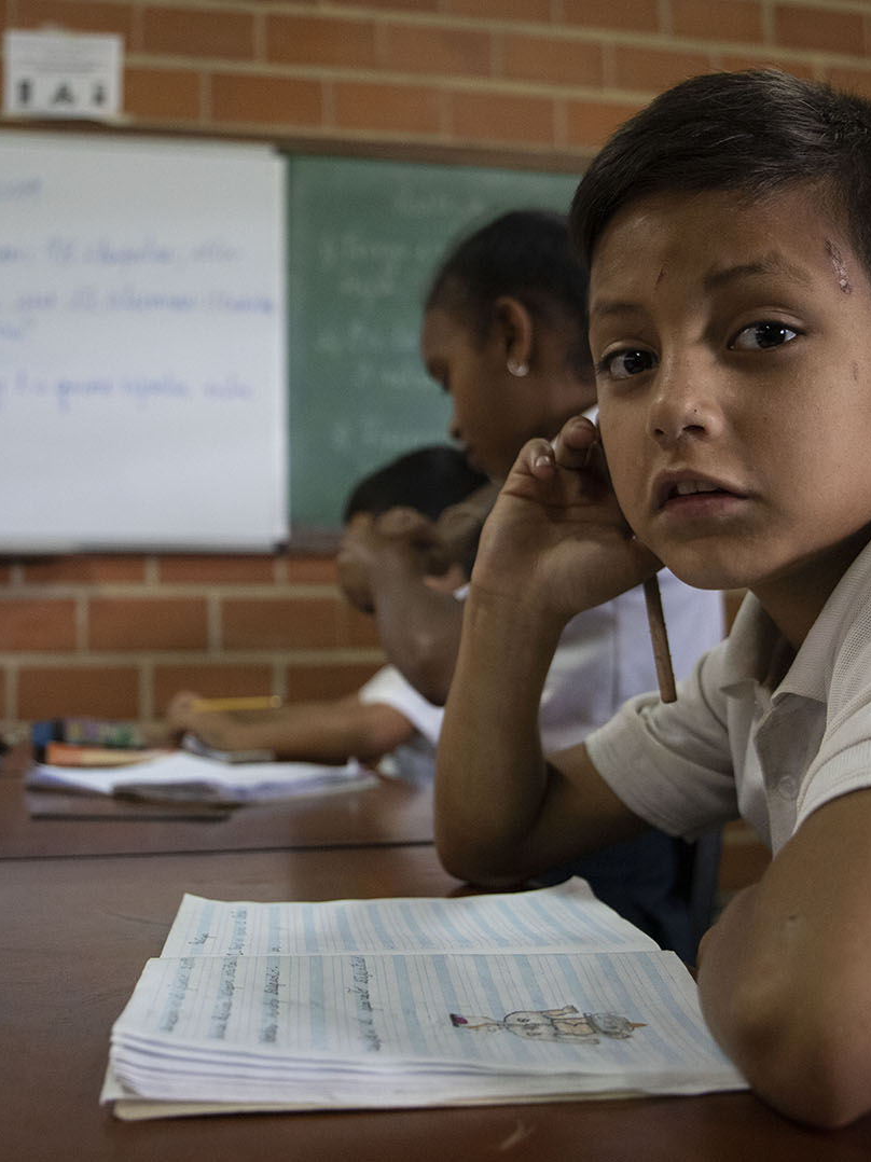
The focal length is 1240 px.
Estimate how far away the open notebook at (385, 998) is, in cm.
53.1
